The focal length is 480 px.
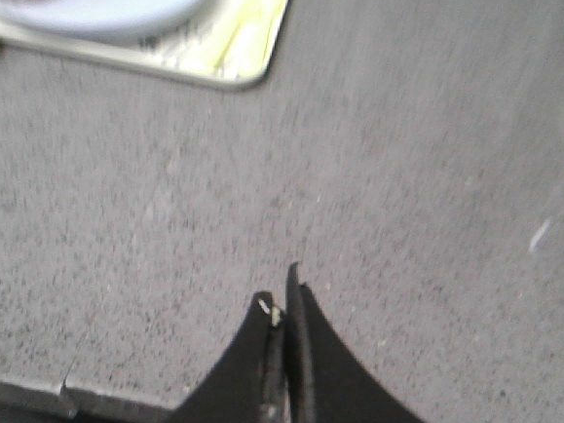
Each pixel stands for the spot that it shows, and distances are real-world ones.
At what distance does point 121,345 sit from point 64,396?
0.035 meters

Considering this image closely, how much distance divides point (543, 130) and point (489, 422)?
0.907 ft

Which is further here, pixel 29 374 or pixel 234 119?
pixel 234 119

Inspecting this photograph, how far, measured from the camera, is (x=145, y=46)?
16.83 inches

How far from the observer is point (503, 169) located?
1.272ft

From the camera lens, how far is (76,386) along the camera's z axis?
24.6 cm

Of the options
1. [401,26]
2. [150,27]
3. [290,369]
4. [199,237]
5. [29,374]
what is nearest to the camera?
[290,369]

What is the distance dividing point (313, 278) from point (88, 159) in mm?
180

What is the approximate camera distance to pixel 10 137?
345mm

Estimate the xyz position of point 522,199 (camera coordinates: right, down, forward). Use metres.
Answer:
(0.182, -0.009, 0.368)

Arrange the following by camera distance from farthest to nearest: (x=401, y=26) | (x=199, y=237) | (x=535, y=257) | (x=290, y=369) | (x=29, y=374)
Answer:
(x=401, y=26) → (x=535, y=257) → (x=199, y=237) → (x=29, y=374) → (x=290, y=369)

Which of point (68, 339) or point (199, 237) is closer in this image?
point (68, 339)

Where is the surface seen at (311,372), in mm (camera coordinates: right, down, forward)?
(5, 26, 79)

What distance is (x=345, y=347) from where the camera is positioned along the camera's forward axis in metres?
0.087

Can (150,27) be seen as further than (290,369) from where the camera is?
Yes

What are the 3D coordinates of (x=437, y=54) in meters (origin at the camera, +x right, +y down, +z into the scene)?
(0.158, -0.160, 0.488)

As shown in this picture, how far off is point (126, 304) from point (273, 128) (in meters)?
0.183

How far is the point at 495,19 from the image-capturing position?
547 mm

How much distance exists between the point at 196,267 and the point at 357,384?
0.230 meters

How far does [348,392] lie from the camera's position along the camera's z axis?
2.87 inches

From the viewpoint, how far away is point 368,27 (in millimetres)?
504

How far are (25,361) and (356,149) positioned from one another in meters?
0.265

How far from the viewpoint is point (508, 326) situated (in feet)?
0.971
